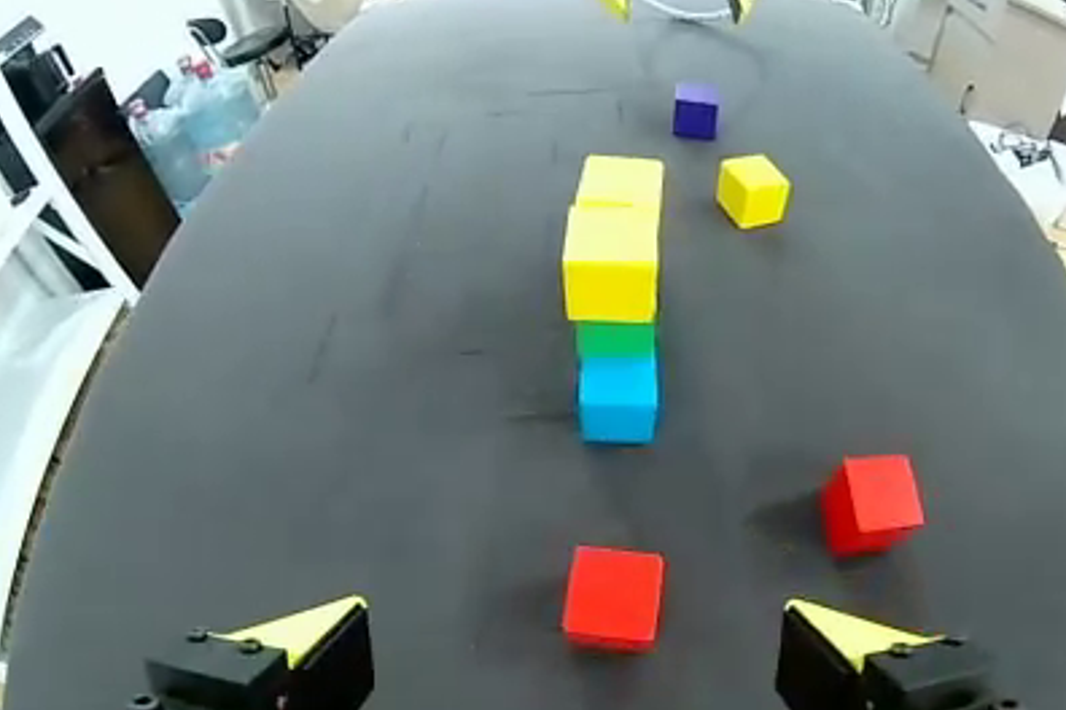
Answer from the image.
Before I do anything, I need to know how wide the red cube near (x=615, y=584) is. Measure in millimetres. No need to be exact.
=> 30
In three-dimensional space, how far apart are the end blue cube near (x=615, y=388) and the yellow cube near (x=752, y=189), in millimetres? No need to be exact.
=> 156
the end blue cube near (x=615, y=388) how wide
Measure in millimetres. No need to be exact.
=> 30
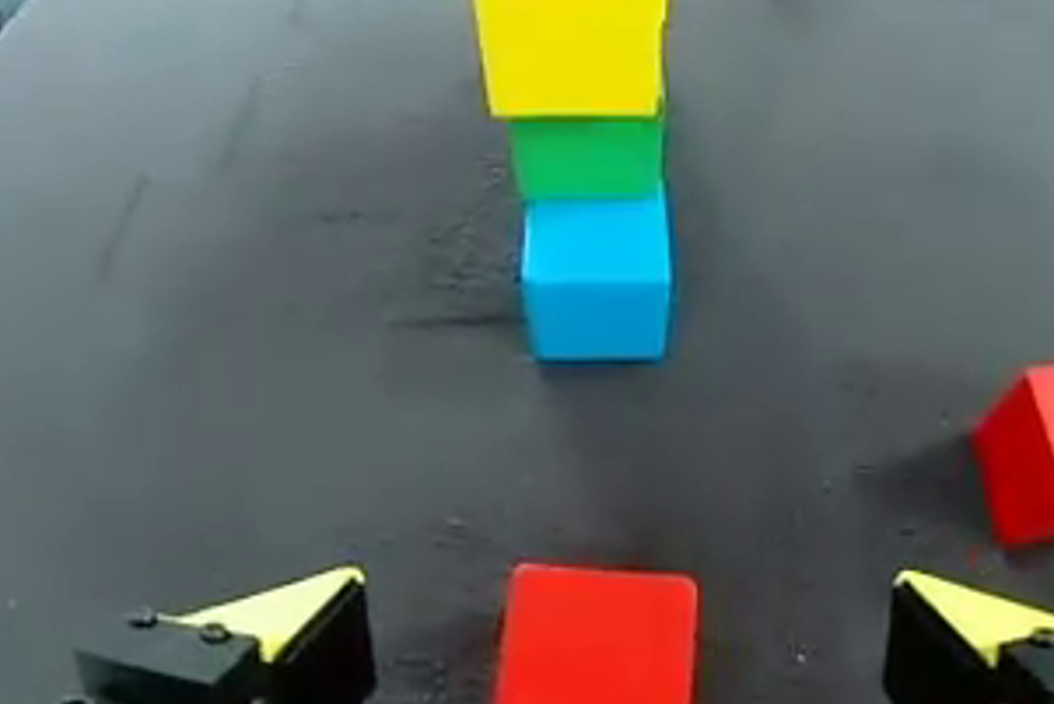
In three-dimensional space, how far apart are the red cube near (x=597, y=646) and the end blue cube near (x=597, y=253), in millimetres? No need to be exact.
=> 78
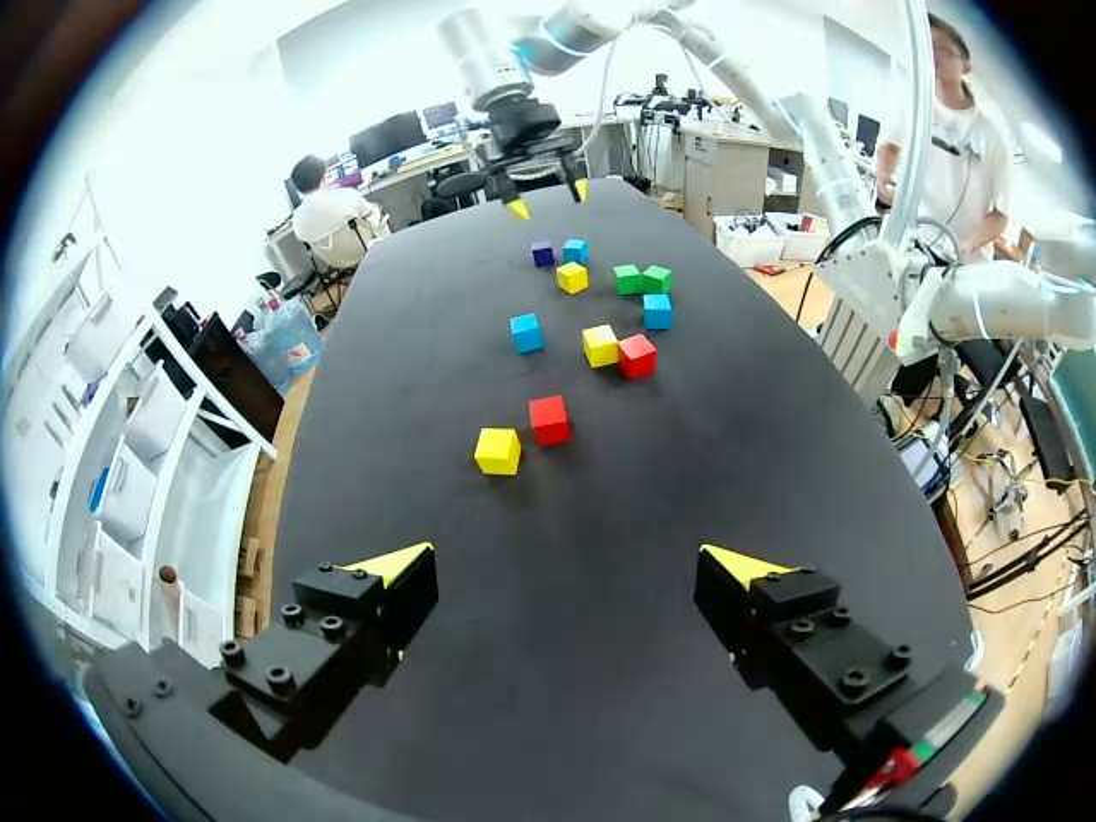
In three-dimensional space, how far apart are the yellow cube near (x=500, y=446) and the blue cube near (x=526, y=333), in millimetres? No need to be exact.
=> 150
